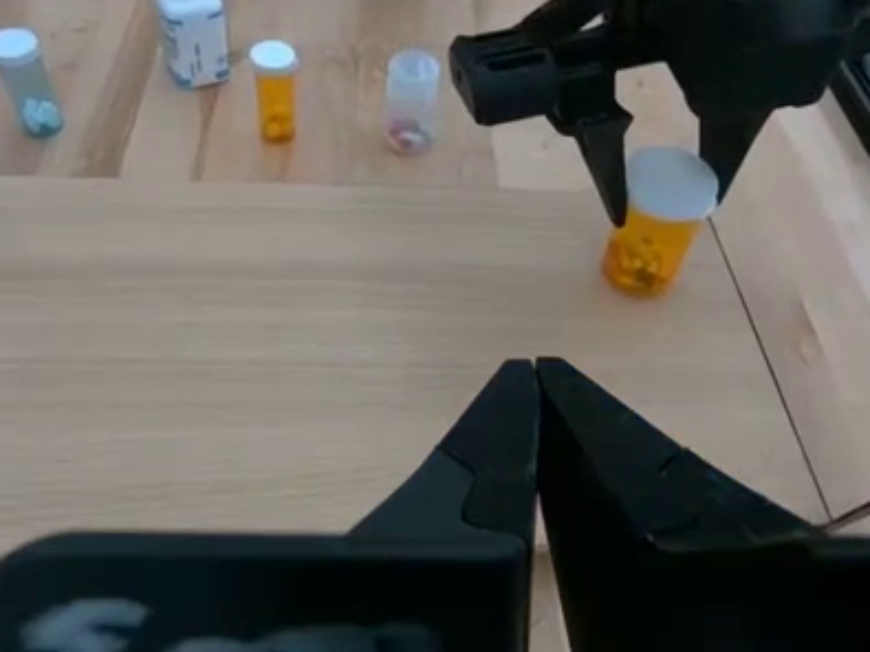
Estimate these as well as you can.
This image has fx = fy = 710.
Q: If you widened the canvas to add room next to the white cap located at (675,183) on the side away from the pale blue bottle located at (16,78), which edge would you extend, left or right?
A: right
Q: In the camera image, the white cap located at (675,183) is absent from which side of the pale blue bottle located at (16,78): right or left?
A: left
